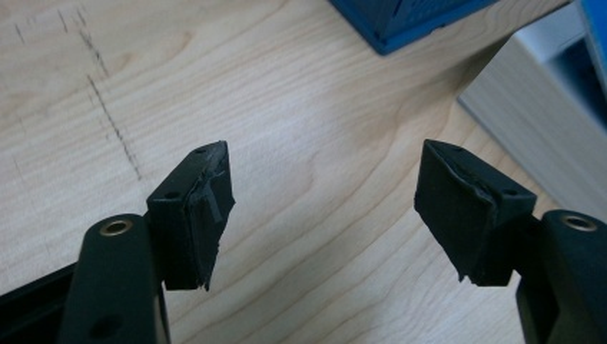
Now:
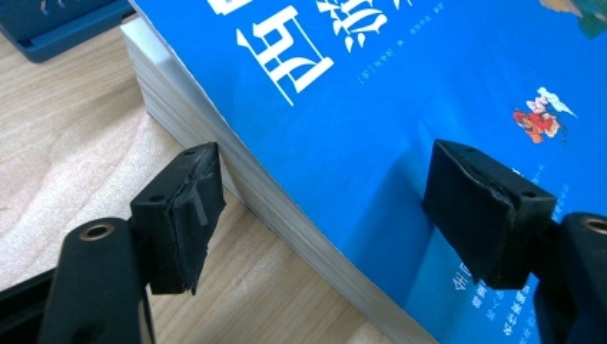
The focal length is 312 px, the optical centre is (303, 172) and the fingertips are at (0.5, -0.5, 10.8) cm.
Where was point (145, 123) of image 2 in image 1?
[453, 112]
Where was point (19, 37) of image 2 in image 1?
[381, 38]
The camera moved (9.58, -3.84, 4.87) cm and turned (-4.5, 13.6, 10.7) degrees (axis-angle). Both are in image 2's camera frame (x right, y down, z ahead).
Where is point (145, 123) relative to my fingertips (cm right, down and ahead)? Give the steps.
Match in image 1: (453, 112)
Lens distortion: small
Without the rotation = (453, 112) rotated by (4.5, -13.6, -10.7) degrees = (357, 73)
Disparity in x = 357 - 145 = 212 px
Pixels from centre = 357 - 303 = 54 px
Depth = (focal length * move right - pixels from centre * move ahead) / disparity = (312 * 9.58 - 54 * 4.87) / 212 = (2988.96 - 262.98) / 212 = 2725.98 / 212 = 12.9 cm
Right of the camera = (x - centre x) * depth / focal length = (145 - 303) * 12.9 / 312 = -6.5 cm
Down from the camera = (y - centre y) * depth / focal length = (123 - 172) * 12.9 / 312 = -2.0 cm
From the fingertips = (right, down, depth) - fingertips = (-6.5, -2.0, 12.9) - (0.5, -0.5, 10.8) = (-7.0, -1.5, 2.1) cm
Would the fingertips close on that exact spot? no
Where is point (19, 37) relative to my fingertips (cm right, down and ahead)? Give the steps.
Match in image 1: (381, 38)
Lens distortion: small
Without the rotation = (381, 38) rotated by (4.5, -13.6, -10.7) degrees = (279, 6)
Disparity in x = 279 - 19 = 260 px
Pixels from centre = 279 - 303 = -24 px
Depth = (focal length * move right - pixels from centre * move ahead) / disparity = (312 * 9.58 - (-24) * 4.87) / 260 = (2988.96 - (-116.88)) / 260 = 3105.84 / 260 = 11.9 cm
Right of the camera = (x - centre x) * depth / focal length = (19 - 303) * 11.9 / 312 = -10.8 cm
Down from the camera = (y - centre y) * depth / focal length = (37 - 172) * 11.9 / 312 = -5.1 cm
From the fingertips = (right, down, depth) - fingertips = (-10.8, -5.1, 11.9) - (0.5, -0.5, 10.8) = (-11.3, -4.6, 1.1) cm
Would the fingertips close on that exact spot? no
